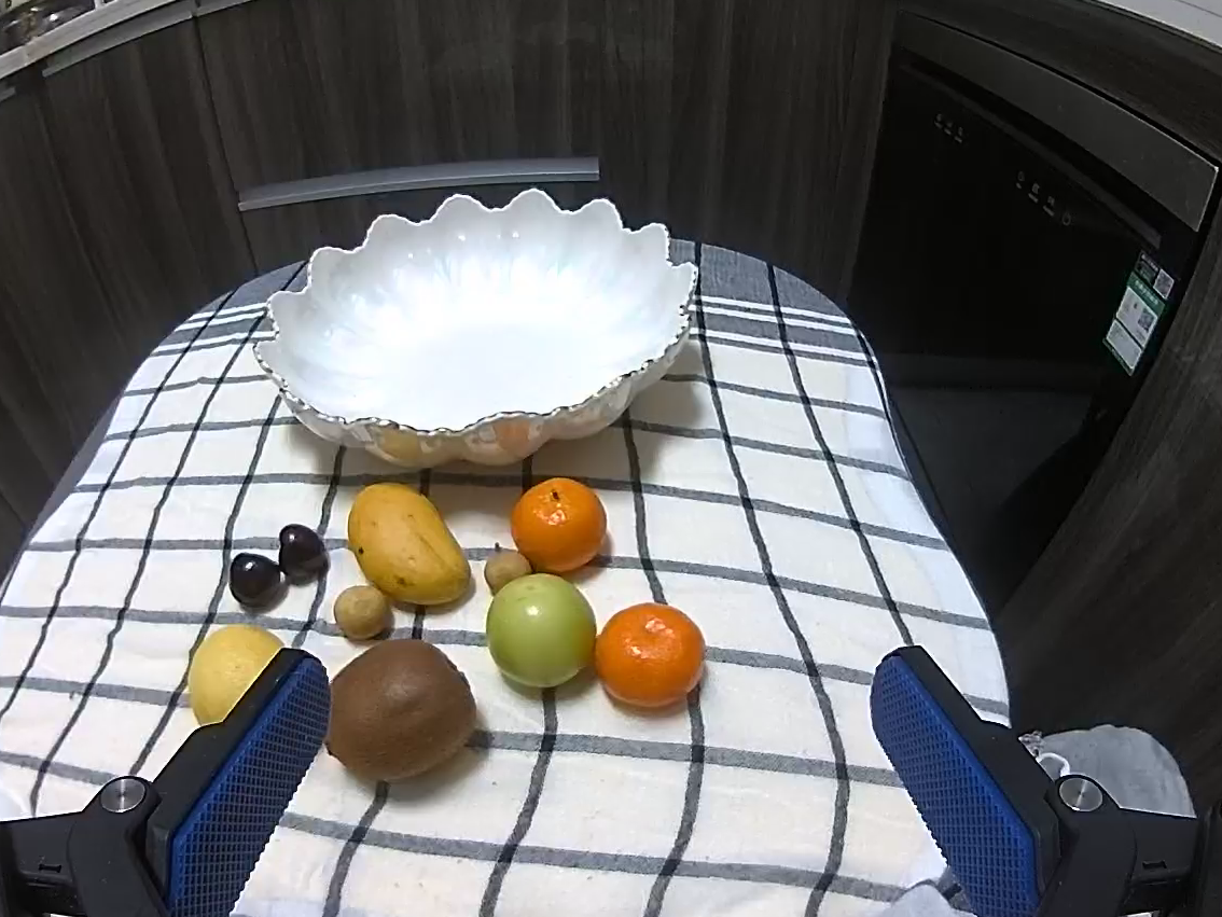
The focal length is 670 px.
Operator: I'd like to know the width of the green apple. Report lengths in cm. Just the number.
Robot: 4.5
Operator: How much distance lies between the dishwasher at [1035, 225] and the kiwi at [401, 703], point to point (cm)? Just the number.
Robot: 60.8
